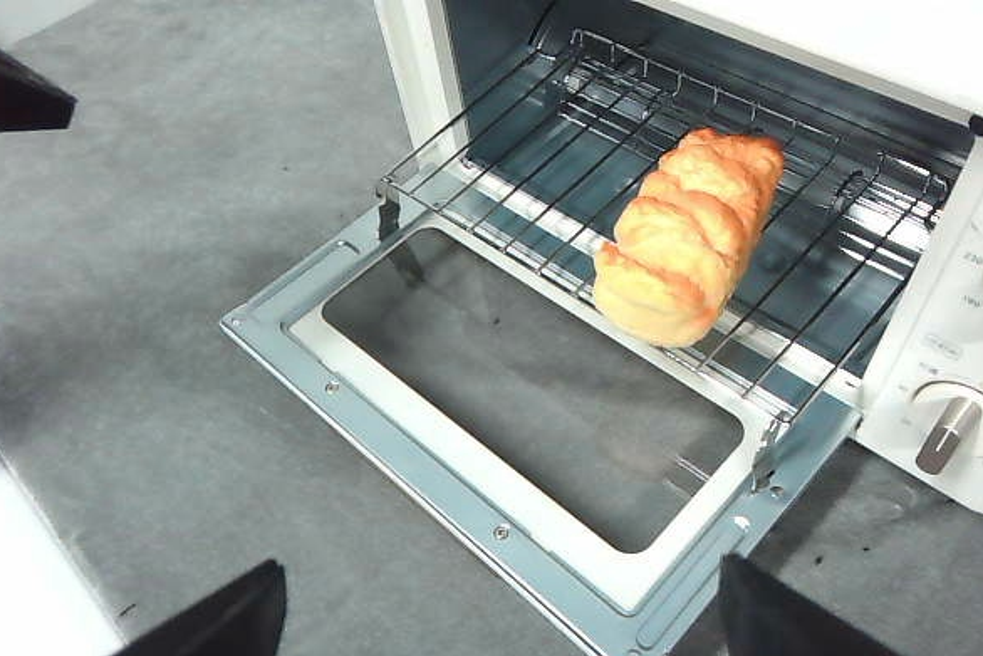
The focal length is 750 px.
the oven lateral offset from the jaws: right: 4.8 cm
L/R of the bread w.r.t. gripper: right
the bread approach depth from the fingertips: 19.8 cm
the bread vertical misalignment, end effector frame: up: 1.5 cm
